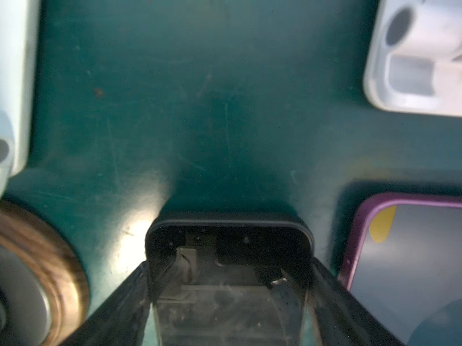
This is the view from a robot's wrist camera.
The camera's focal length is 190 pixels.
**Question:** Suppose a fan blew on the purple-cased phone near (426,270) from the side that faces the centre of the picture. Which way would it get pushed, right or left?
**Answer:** right

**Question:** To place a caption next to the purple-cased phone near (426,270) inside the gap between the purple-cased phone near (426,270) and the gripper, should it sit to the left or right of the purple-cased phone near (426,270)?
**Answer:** left

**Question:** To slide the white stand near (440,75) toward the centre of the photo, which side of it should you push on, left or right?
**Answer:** right

